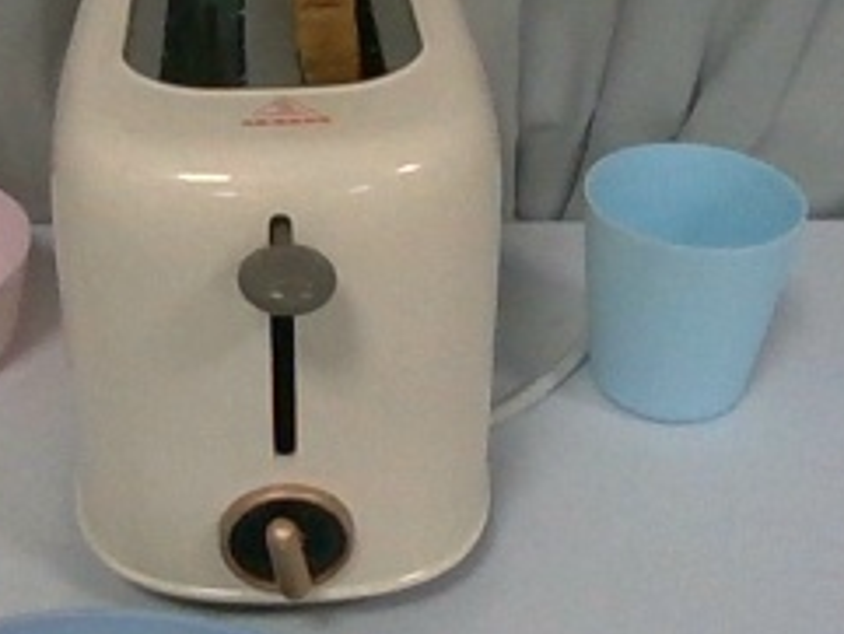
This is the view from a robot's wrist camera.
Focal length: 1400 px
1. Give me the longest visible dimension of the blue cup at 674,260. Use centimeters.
Roughly 10.0 centimeters.
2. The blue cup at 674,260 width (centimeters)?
It measures about 6.6 centimeters.
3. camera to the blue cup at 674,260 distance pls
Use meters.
The depth is 0.464 meters.
